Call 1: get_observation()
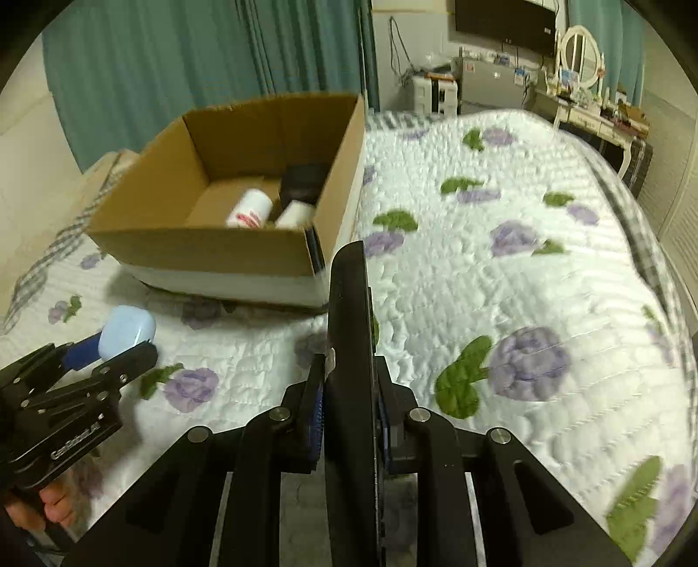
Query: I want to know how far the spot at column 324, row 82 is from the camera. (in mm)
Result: 1566 mm
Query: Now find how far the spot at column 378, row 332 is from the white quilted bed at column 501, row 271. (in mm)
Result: 95 mm
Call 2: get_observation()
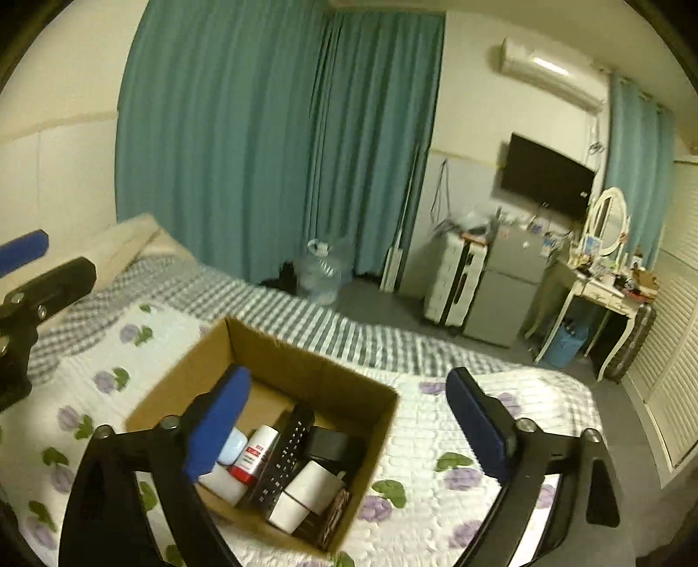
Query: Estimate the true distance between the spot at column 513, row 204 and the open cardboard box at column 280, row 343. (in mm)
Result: 1950 mm
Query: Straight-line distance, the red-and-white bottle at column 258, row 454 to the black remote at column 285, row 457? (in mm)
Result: 34 mm
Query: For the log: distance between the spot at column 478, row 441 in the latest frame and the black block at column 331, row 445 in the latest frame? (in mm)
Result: 230 mm
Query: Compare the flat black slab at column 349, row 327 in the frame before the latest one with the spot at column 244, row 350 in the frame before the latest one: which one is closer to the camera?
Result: the flat black slab at column 349, row 327 in the frame before the latest one
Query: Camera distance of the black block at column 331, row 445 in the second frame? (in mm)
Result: 261 mm
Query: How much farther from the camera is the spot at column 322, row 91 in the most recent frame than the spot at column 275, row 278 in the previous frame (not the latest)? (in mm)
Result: 1536 mm
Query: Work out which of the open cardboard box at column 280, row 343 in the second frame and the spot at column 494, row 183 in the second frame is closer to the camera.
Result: the open cardboard box at column 280, row 343 in the second frame
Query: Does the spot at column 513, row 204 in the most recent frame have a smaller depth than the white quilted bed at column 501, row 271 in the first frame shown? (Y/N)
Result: N
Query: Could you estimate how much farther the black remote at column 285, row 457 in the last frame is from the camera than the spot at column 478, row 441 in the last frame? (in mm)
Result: 161 mm
